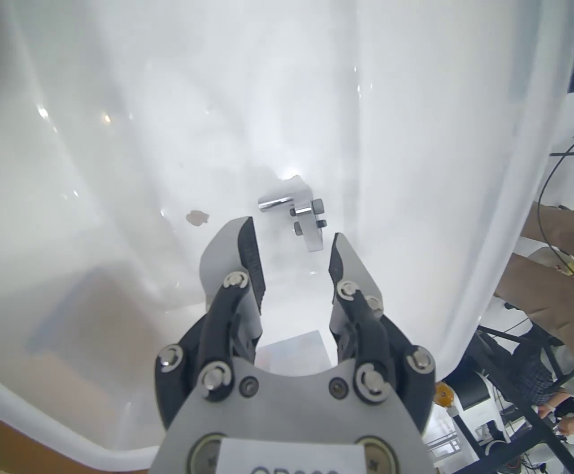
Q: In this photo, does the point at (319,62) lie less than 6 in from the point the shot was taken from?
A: yes
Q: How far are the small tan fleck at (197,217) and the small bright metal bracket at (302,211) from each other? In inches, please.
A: Around 2.7 in, point to point.
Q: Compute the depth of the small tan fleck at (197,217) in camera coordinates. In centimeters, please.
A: It's roughly 14.0 cm from the lens.
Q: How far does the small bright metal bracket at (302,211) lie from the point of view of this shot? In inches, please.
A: Somewhere near 5.3 in.
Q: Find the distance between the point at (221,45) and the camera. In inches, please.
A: Close to 3.9 in.
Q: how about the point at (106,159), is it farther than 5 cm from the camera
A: yes
